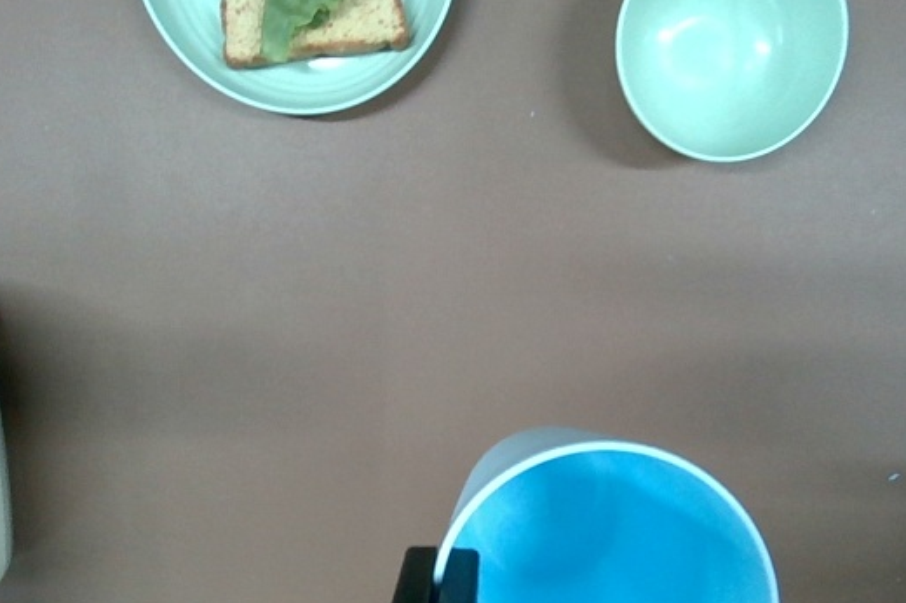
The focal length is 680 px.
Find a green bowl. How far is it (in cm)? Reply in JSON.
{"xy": [734, 16], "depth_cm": 42.4}
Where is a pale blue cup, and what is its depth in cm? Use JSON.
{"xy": [610, 541], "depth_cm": 22.1}
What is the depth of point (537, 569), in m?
0.229
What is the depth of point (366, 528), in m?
0.513
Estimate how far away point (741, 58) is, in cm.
43.1
